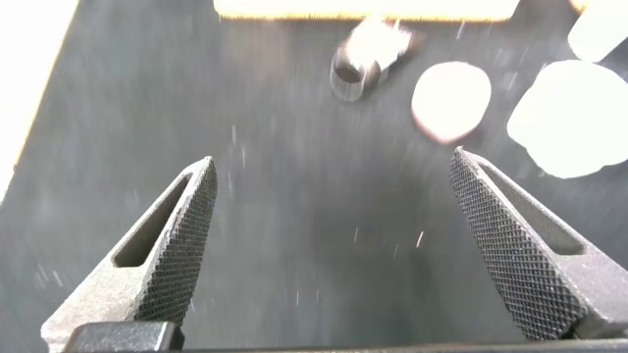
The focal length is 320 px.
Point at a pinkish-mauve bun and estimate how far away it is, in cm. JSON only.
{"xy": [452, 91], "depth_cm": 29.8}
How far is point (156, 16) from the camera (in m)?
0.401
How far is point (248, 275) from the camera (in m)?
0.272
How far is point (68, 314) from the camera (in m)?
0.064
